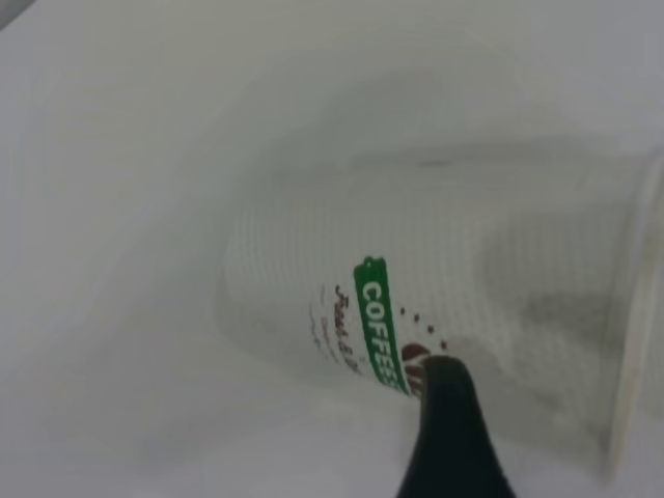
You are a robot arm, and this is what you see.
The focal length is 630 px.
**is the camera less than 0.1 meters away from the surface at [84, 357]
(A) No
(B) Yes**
A

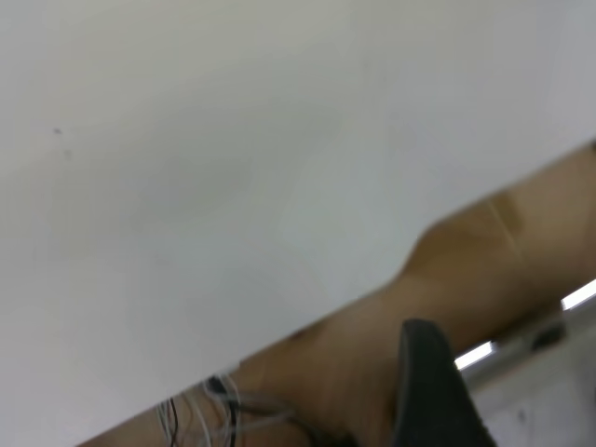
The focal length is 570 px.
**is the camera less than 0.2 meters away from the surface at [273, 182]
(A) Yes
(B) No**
B

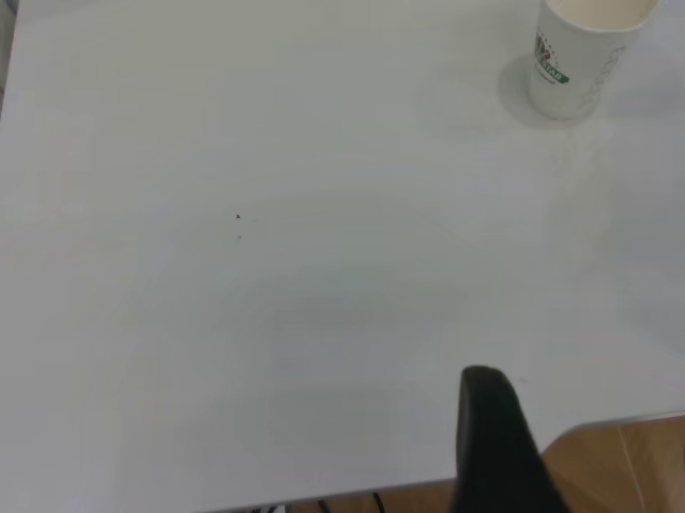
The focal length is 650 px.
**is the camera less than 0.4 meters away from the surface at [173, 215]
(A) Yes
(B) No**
B

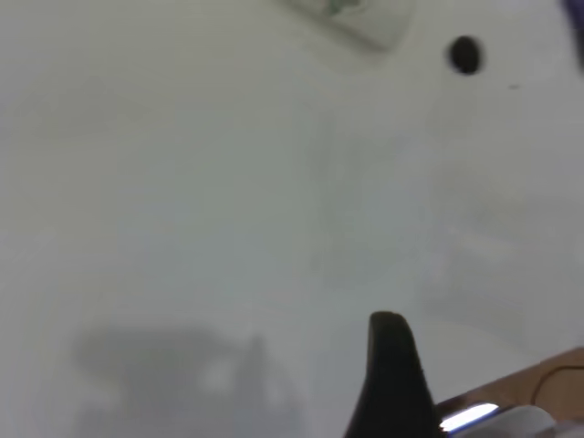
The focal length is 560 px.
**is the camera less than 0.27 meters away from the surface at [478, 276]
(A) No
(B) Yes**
A

